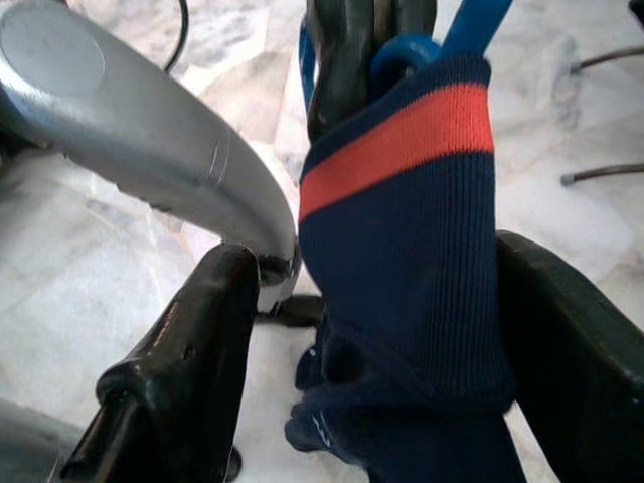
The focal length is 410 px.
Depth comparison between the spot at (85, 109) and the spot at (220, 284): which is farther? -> the spot at (85, 109)
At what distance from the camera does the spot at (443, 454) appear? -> around 7.4 cm
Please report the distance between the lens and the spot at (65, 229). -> around 90.8 cm
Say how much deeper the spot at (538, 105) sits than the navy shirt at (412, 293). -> around 97.9 cm
